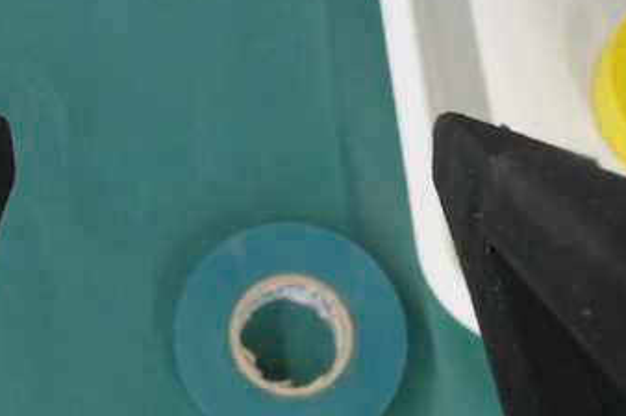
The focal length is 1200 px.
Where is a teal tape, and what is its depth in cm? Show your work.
Position in the image: (210, 361)
Edges: (173, 339), (408, 339)
Span in pixels = 408 − 173 = 235 px
Actual span ≈ 7.1 cm
Distance = focal length × actual span ÷ span in pixels = 1200 × 7.1 ÷ 235 = 36.3 cm
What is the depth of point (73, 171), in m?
0.396
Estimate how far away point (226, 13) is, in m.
0.424
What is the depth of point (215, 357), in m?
0.358
